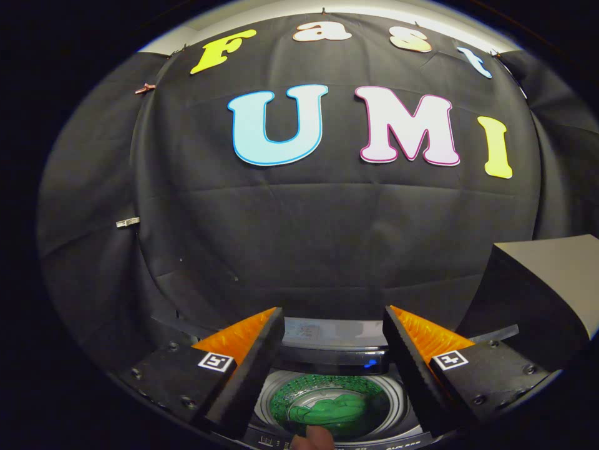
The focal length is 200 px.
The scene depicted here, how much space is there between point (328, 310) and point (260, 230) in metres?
0.403

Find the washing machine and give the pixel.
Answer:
(331,365)

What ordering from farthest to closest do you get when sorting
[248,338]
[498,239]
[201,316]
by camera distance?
1. [201,316]
2. [498,239]
3. [248,338]

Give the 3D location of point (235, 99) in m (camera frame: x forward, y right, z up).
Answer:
(0.548, -0.243, 0.486)

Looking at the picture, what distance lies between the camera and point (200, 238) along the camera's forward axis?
0.670 metres

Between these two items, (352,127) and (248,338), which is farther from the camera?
(352,127)

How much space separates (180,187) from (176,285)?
1.556 feet

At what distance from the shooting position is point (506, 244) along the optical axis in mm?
165

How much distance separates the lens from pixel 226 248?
66.3 centimetres

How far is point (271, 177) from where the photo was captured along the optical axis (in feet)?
1.936

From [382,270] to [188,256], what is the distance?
28.10 inches

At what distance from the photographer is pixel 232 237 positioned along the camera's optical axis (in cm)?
65.1

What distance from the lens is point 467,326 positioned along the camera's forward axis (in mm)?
204

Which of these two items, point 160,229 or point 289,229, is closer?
point 289,229

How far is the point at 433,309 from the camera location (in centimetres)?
63.4

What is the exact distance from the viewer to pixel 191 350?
0.072 meters

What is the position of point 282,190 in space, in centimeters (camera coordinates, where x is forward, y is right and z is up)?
(59.5, -5.1, 11.4)

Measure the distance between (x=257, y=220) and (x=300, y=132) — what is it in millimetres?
330
